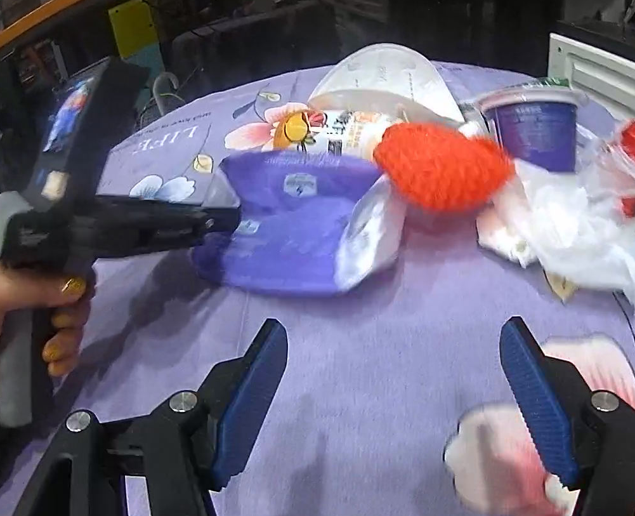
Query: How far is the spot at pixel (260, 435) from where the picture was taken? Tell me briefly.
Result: I'd estimate 185 millimeters.
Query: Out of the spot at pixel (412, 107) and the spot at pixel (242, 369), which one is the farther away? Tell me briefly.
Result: My answer is the spot at pixel (412, 107).
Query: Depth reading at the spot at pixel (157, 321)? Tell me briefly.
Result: Approximately 258 millimeters.
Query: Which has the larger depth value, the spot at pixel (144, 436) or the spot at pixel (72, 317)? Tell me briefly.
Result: It would be the spot at pixel (72, 317).
